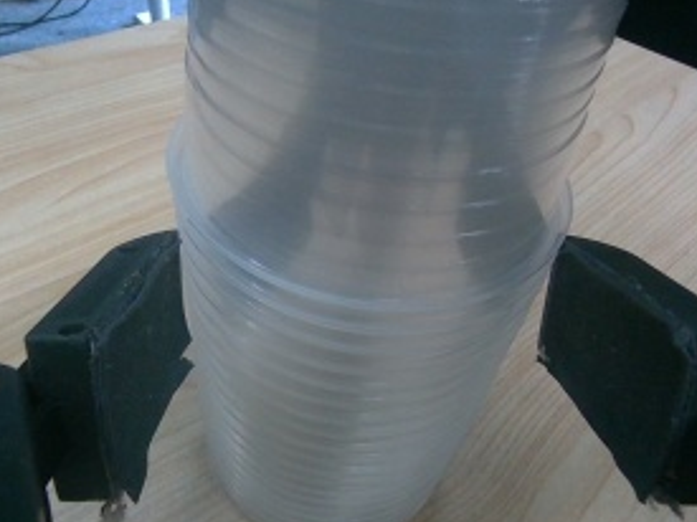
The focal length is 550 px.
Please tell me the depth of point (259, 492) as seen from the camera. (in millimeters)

128 mm

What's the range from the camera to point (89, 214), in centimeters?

22.1 cm

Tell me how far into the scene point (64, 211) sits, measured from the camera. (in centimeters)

22.0 cm

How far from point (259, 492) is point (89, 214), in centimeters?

14.7 cm

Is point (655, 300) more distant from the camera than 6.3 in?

no

